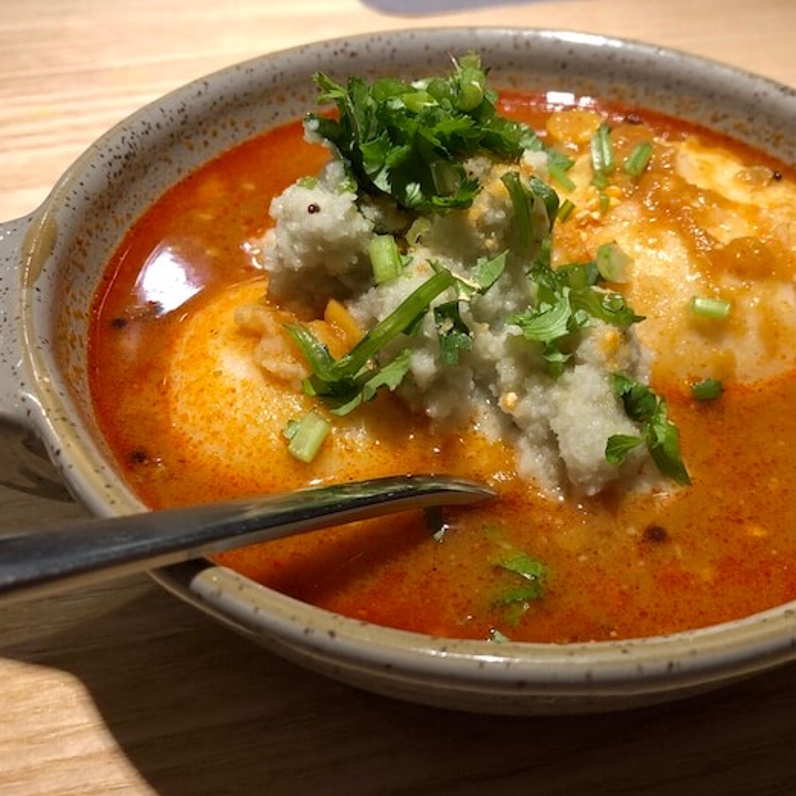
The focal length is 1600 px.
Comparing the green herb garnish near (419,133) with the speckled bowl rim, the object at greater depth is the green herb garnish.
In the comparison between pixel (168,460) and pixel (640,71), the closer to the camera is pixel (168,460).
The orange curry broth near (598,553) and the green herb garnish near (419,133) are 7.7 centimeters apart.
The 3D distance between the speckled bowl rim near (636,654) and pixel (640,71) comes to 16.5 centimeters.
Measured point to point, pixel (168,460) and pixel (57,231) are 4.2 centimeters apart.
